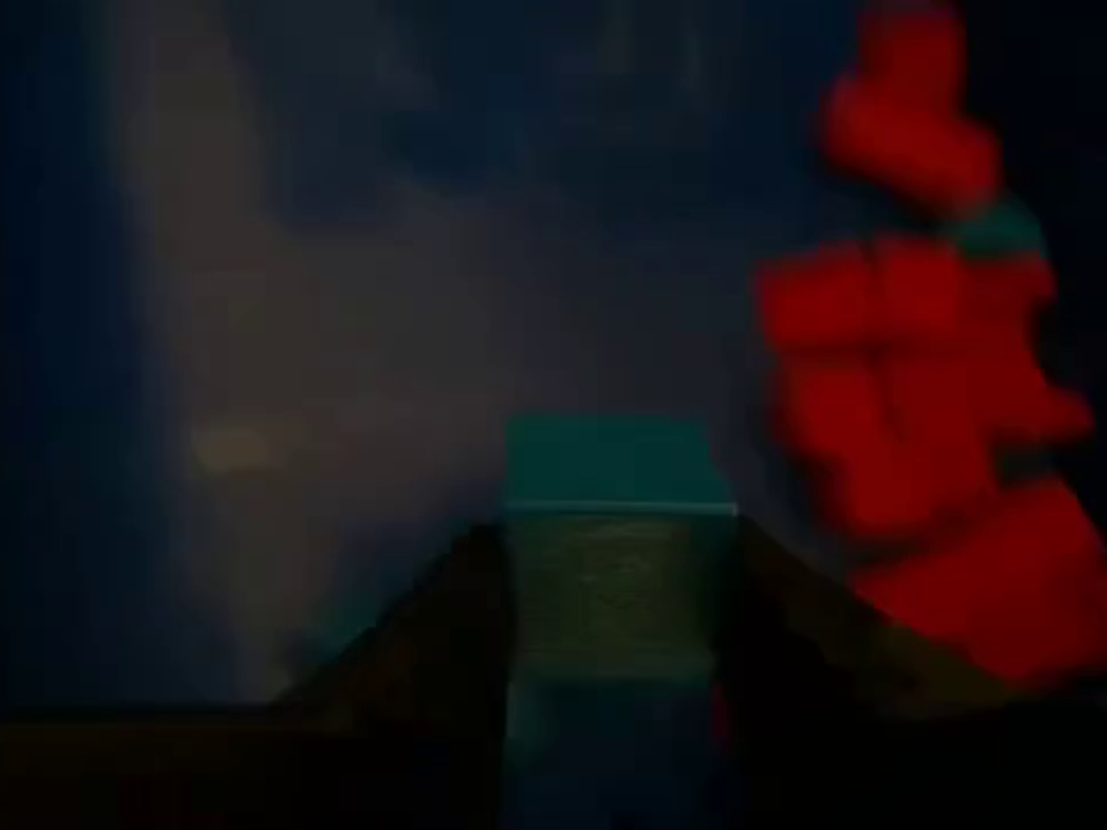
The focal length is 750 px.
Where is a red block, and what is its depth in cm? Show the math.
Position in the image: (916, 148)
Edge pixels: (828, 106), (998, 188)
Apparent span = sqrt((998 - 828)^2 + (188 - 106)^2) = 189 px
Actual span: about 7.2 cm
Distance = focal length * actual span / apparent span = 750 * 7.2 / 189 = 28.6 cm
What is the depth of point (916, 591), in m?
0.268
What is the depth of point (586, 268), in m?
0.288
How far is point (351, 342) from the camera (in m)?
0.280
